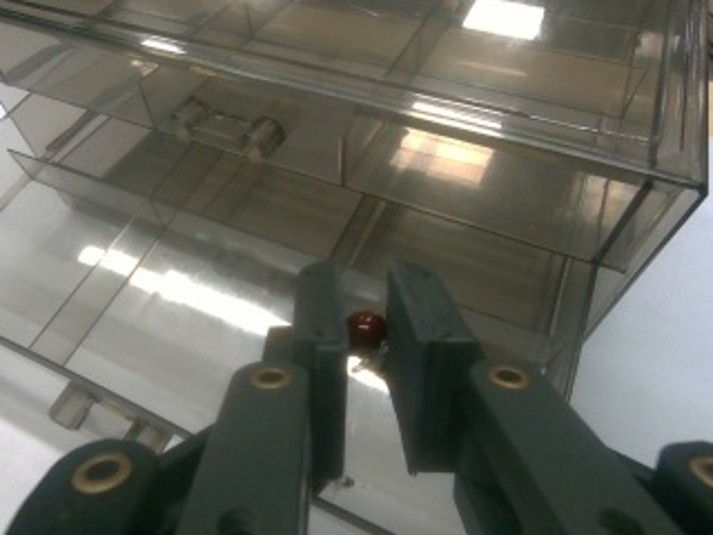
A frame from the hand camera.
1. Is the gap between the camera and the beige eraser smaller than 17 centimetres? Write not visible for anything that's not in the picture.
not visible
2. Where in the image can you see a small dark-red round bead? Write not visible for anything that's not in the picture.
(x=366, y=328)
